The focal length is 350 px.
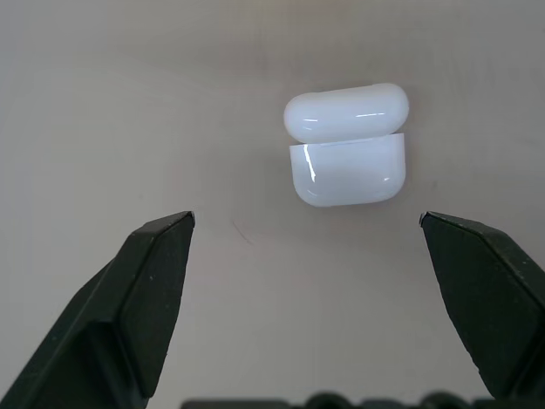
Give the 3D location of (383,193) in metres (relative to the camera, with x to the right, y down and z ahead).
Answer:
(0.047, -0.005, 0.145)

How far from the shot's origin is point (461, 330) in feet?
0.267

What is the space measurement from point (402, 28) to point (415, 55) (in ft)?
0.043

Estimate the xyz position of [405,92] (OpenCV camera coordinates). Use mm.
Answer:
(58, -49, 149)

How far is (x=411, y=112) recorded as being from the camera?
0.149 m

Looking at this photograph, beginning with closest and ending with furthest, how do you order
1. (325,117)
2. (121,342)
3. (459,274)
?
1. (121,342)
2. (459,274)
3. (325,117)

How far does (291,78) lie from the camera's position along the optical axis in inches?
6.16

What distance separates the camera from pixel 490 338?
0.234 feet

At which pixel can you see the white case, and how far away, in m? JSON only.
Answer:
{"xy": [346, 147], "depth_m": 0.144}

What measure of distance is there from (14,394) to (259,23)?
0.157m

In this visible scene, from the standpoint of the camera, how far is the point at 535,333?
0.061 meters

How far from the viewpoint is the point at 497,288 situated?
0.228 ft

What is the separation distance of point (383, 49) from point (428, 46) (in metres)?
0.019

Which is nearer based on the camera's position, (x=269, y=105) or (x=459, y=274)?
(x=459, y=274)

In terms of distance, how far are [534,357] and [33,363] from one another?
8.7cm

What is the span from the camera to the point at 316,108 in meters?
0.137

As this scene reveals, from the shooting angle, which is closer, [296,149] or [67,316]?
[67,316]

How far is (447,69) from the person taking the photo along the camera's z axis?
0.147 meters
